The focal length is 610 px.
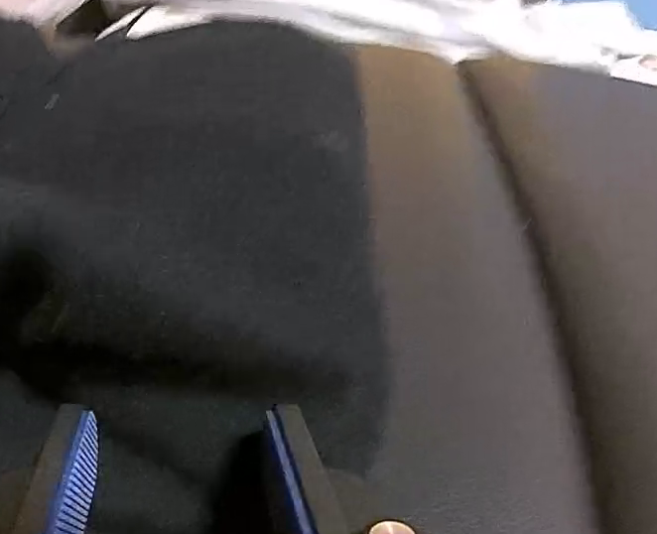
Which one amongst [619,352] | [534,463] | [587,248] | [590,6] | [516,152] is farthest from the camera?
[590,6]

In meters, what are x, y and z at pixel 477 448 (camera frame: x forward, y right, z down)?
(0.170, 0.045, 0.052)

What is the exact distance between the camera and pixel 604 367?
19.9 centimetres

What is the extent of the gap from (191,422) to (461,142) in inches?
9.74

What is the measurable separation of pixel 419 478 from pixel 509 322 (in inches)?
3.09

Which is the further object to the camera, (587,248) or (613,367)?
(587,248)

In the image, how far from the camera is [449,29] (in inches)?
30.28

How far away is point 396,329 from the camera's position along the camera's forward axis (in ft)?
0.690

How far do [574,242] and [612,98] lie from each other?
0.742 feet

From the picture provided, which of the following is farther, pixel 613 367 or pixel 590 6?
pixel 590 6

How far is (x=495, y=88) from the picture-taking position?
16.22 inches

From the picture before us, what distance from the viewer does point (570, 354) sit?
204mm

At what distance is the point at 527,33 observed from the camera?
0.788m

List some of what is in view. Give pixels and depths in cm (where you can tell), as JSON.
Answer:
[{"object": "dark leather seat", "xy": [638, 357], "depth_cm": 20.3}, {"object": "black garment", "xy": [192, 208]}]

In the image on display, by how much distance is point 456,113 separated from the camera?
369mm

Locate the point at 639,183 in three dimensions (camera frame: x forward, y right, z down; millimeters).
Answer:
(313, 180, -45)

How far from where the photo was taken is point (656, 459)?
0.167 m

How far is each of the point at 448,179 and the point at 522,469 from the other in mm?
168
